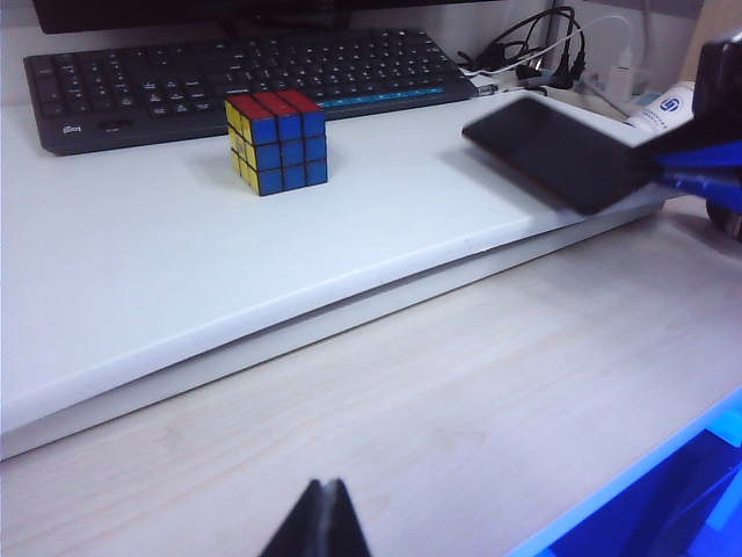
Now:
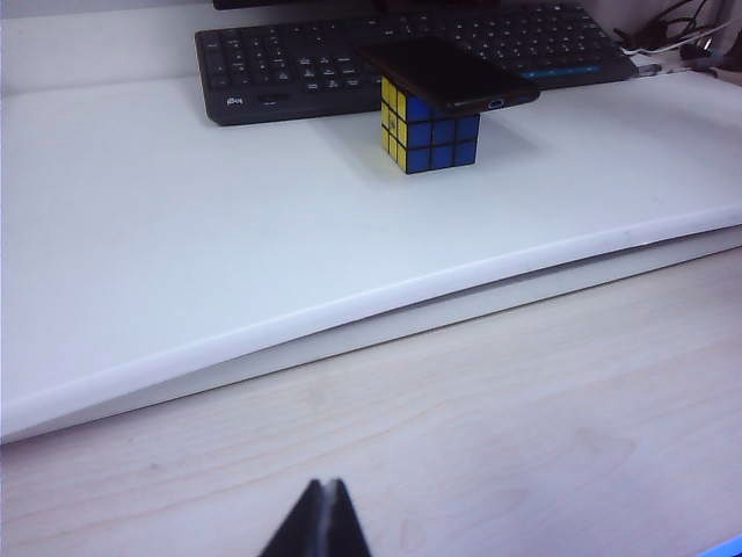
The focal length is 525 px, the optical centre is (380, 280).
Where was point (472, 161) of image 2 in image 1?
[325, 180]
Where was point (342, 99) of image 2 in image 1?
[192, 123]
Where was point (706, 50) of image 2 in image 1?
[537, 70]
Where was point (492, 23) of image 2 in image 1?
[341, 48]
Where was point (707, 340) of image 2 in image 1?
[544, 332]
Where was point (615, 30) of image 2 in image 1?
[459, 53]
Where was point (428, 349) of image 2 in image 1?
[291, 370]
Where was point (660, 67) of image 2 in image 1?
[496, 87]
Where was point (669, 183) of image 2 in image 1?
[503, 193]
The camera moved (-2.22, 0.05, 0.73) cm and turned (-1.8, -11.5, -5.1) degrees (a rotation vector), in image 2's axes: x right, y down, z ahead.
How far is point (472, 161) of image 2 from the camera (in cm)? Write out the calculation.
Same point in image 1: (325, 180)
Lens distortion: small
Without the rotation = (325, 180) rotated by (1.8, 11.5, 5.1) degrees = (441, 163)
Parallax in x = 441 - 472 = -31 px
Pixels from centre = 441 - 380 = 61 px
Depth = (focal length · move right - pixels from centre · move ahead) / parallax = (525 · (-2.22) - 61 · 0.73) / (-31) = (-1165.5 - 44.53) / (-31) = -1210.03 / (-31) = 39.0 cm
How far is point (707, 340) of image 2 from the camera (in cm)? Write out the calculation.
Same point in image 1: (544, 332)
Lens distortion: small
Without the rotation = (544, 332) rotated by (1.8, 11.5, 5.1) degrees = (663, 340)
Parallax in x = 663 - 707 = -44 px
Pixels from centre = 663 - 380 = 283 px
Depth = (focal length · move right - pixels from centre · move ahead) / parallax = (525 · (-2.22) - 283 · 0.73) / (-44) = (-1165.5 - 206.59) / (-44) = -1372.09 / (-44) = 31.2 cm
